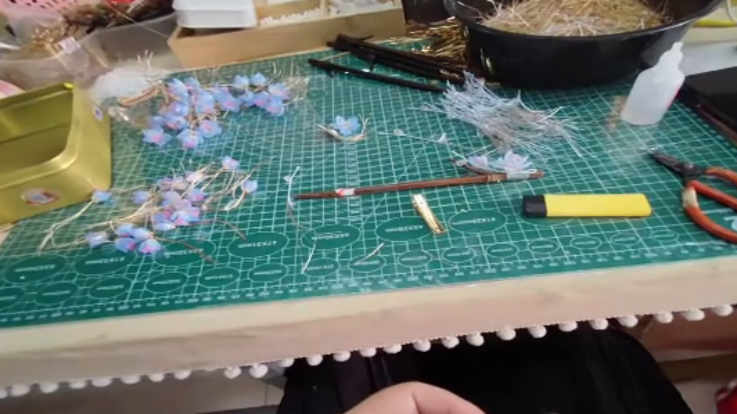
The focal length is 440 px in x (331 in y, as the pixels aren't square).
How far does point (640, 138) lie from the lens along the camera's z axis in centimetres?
35.8

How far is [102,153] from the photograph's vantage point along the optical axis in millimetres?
433

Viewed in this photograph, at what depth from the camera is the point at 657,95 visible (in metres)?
0.349

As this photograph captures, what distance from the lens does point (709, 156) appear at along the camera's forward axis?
33.2 centimetres

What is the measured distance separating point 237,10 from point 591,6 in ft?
1.237

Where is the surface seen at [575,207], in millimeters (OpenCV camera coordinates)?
(145, 1, 304)

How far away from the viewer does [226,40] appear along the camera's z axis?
57.0cm

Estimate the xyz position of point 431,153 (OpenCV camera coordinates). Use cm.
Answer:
(5.5, -6.0, 38.2)

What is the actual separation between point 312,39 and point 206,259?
16.27 inches

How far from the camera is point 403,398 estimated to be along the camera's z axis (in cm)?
16.8

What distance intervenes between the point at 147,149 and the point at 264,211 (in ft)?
0.622

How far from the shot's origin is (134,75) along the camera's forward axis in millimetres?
585

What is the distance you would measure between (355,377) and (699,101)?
0.438m

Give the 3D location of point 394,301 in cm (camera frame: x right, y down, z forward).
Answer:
(1.7, 8.1, 27.5)

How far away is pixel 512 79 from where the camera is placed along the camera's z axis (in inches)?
17.33

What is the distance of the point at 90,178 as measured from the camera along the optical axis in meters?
0.399

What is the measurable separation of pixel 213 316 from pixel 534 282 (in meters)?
0.209

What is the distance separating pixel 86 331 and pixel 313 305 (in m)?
0.157
